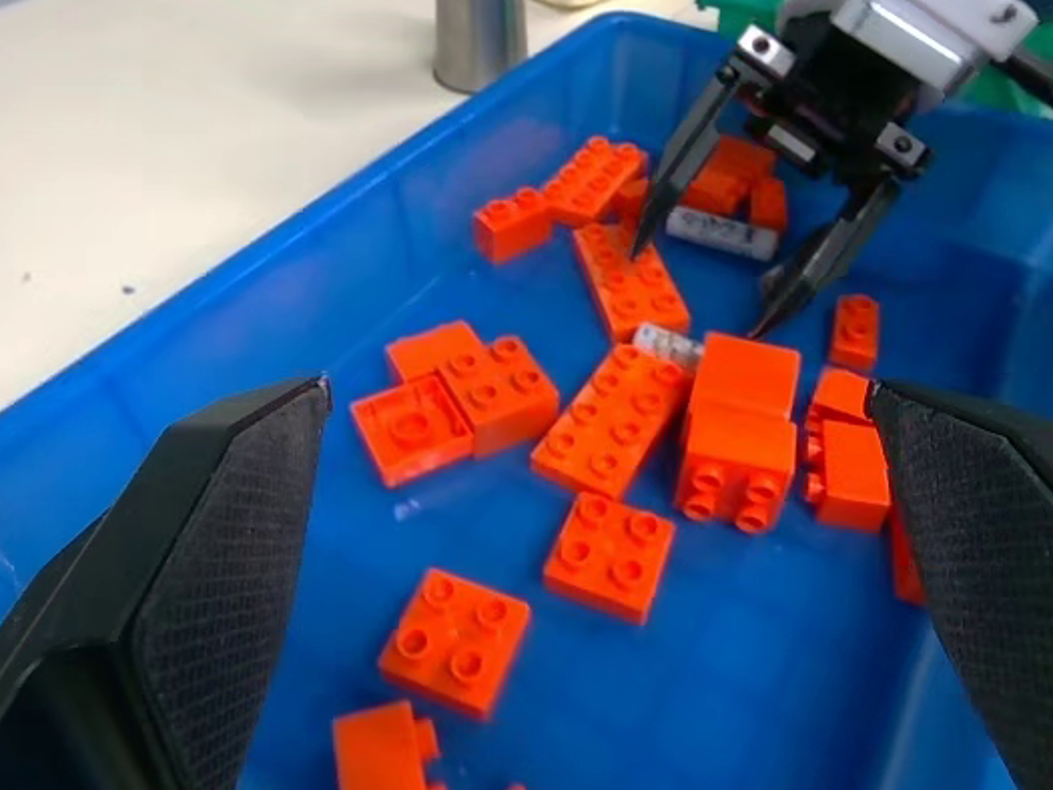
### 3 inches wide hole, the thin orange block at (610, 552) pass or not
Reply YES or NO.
YES

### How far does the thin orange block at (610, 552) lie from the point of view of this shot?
Approximately 22.2 centimeters.

